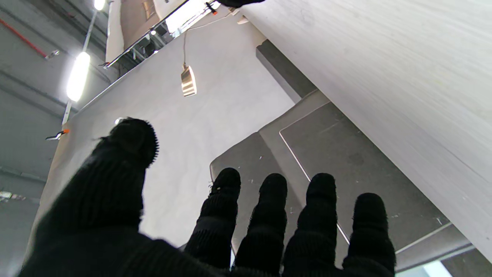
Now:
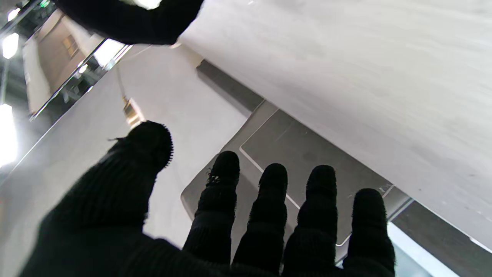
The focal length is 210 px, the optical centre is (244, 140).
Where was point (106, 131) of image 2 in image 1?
[162, 90]
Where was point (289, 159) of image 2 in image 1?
[329, 156]
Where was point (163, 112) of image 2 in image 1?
[216, 83]
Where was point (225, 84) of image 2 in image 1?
[282, 67]
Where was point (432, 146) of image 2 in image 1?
out of view
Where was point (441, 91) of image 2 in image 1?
out of view
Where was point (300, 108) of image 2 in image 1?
[358, 104]
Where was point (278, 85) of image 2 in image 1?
[340, 74]
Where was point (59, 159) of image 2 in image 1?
[120, 106]
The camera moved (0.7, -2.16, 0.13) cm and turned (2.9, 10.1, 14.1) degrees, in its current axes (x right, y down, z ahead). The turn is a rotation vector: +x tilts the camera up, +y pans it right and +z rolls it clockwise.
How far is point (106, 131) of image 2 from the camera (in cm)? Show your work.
Same point in image 1: (162, 90)
Lens distortion: small
Without the rotation = (162, 90) rotated by (-2.9, -10.1, -14.1) degrees = (107, 125)
Disparity in y = 125 - 131 = -6 px, too small to triangulate
Estimated depth ~ 77.3 cm
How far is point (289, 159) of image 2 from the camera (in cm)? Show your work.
Same point in image 1: (329, 156)
Lens distortion: small
Without the rotation = (329, 156) rotated by (-2.9, -10.1, -14.1) degrees = (291, 150)
Disparity in y = 150 - 159 = -9 px, too small to triangulate
Estimated depth ~ 47.4 cm
